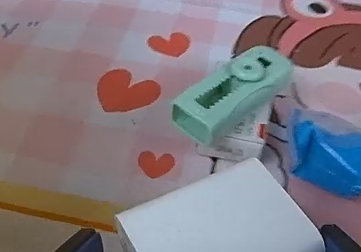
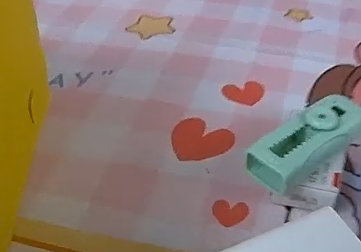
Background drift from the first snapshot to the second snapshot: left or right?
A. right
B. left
A.
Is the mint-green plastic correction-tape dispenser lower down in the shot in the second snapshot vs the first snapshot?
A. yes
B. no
A.
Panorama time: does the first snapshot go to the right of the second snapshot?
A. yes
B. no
A.
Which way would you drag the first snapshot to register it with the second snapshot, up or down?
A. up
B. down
B.
